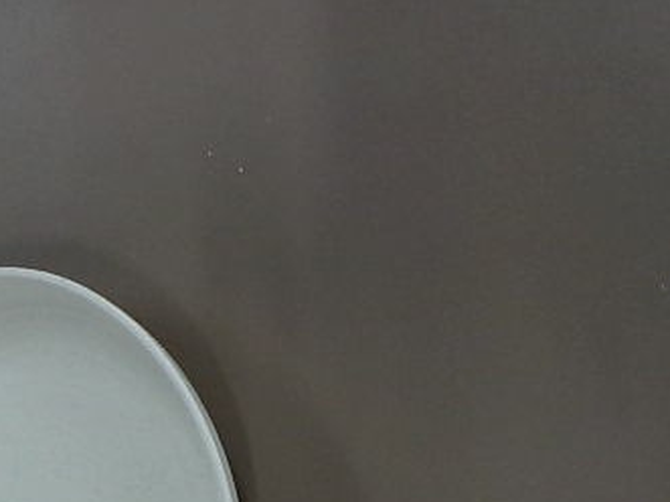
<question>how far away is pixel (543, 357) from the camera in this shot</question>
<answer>Approx. 28 centimetres.</answer>
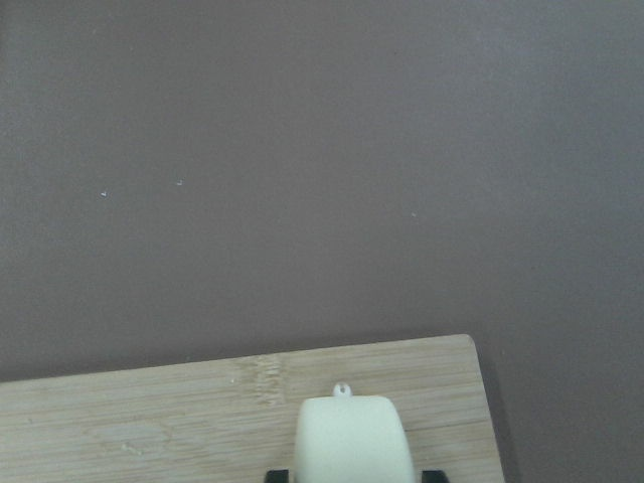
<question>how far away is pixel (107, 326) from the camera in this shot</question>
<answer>Approx. 21 centimetres.</answer>
